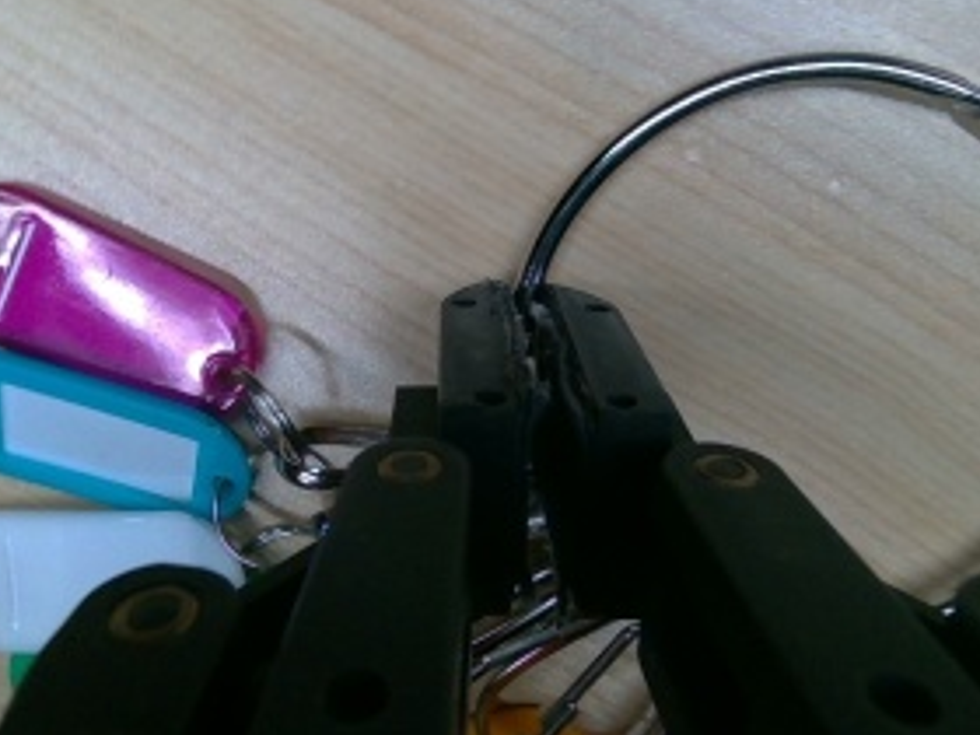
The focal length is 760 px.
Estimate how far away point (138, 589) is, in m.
0.061
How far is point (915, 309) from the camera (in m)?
0.107
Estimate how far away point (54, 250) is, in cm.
10.0
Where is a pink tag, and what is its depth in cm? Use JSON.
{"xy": [68, 288], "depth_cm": 10.1}
